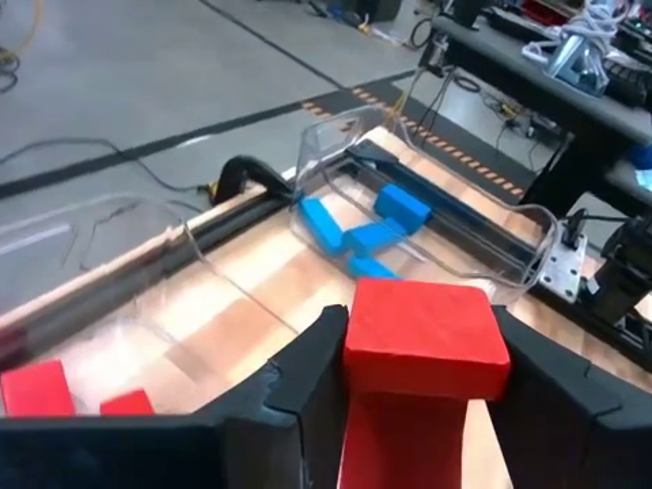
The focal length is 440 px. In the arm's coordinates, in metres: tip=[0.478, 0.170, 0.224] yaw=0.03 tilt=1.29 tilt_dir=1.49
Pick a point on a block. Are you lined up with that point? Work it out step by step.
Block: at (425, 341)
Going straight down, the gripper lands at: (416, 325)
Gap right in the image ≈ -0.007 m (measured in the arm's xy plane; from this camera angle, the point appears right of the landing spot)
Gap up in the image ≈ -0.019 m
Image right, in the arm's axes = (cos(yaw), sin(yaw)) = (cos(0.03), sin(0.03)) = (1.000, 0.030)
Image up, in the arm's axes = (-sin(yaw), cos(yaw)) = (-0.030, 1.000)
Move = gap right × image right + gap up × image up = -0.007 × (1.000, 0.030) + (-0.019) × (-0.030, 1.000) = (-0.006, -0.019) m
Goal = tip + move = (0.478, 0.170) + (-0.006, -0.019) = (0.472, 0.151) m
Distance to move = √((-0.006)² + (-0.019)²) = 0.01992 m
Lined up (within 0.02 m)? 0.01992 < 0.02, so yes
